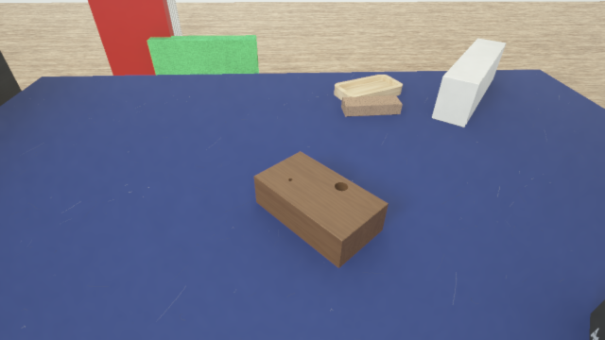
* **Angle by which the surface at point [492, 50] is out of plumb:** 89°
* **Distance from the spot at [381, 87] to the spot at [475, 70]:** 14.3cm
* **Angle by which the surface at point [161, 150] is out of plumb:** 90°
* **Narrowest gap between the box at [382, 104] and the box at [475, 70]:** 4.5cm
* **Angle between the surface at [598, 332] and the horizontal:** 90°
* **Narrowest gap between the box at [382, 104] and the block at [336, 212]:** 15.5cm
